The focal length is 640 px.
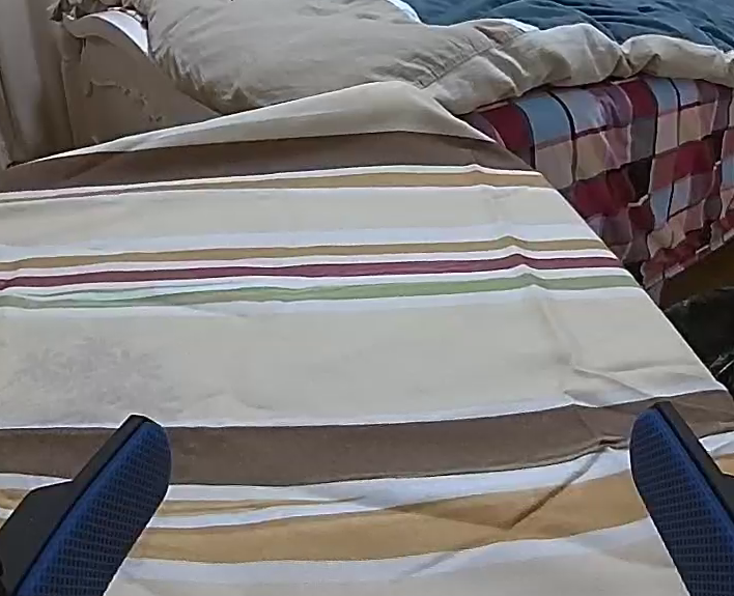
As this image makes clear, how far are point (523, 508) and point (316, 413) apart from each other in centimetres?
9.6

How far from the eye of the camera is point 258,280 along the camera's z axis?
352 millimetres

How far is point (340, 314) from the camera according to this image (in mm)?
327

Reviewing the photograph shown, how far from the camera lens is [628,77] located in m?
0.769

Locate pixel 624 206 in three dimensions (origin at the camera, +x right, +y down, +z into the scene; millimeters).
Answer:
(350, -121, 810)

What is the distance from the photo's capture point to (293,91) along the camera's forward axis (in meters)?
0.578

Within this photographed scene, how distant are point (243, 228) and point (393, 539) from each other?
237 mm

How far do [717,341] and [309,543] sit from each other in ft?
1.266

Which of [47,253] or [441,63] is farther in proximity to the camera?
[441,63]

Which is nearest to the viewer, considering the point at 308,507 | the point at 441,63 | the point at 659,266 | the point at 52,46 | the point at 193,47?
the point at 308,507

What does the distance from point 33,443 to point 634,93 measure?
0.783 m

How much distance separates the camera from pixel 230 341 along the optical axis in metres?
0.311

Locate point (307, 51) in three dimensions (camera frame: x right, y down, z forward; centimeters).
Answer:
(-6.2, -24.9, 61.0)

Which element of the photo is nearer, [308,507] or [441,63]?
[308,507]

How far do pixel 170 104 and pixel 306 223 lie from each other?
1.652 ft

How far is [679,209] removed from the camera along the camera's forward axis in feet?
3.080

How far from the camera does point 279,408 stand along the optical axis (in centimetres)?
27.4

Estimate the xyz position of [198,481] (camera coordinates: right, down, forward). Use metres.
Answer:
(-0.067, 0.074, 0.241)

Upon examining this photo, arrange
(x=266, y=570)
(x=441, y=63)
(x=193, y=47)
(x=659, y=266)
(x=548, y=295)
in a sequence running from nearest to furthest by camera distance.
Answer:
1. (x=266, y=570)
2. (x=548, y=295)
3. (x=441, y=63)
4. (x=193, y=47)
5. (x=659, y=266)

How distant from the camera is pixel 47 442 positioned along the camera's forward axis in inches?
9.93

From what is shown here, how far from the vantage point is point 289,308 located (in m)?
0.333

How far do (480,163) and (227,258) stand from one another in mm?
211

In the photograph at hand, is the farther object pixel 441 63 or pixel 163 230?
pixel 441 63
